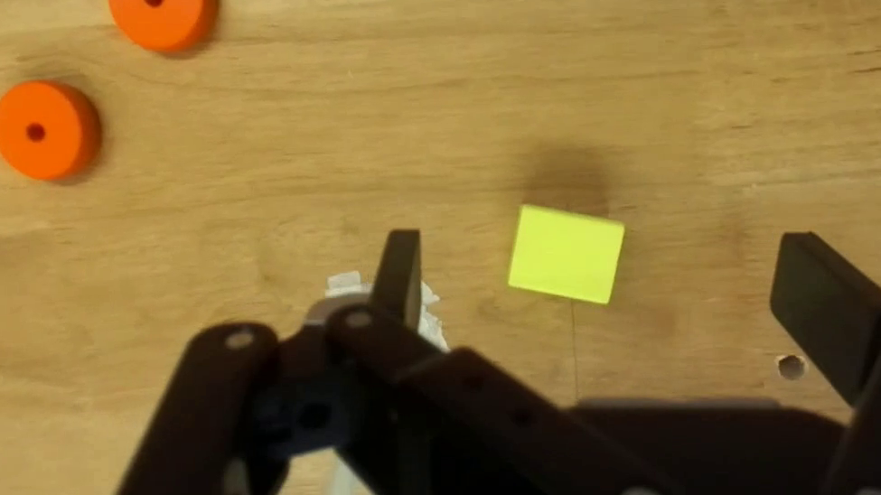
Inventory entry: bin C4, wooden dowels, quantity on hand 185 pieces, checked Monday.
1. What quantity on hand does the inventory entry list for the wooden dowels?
185 pieces
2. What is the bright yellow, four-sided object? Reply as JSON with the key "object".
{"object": "block"}
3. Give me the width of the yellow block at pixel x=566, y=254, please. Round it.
0.03 m
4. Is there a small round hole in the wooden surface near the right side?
Yes, there is a small round hole in the wood near the right side.
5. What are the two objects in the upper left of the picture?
Orange discs with center holes
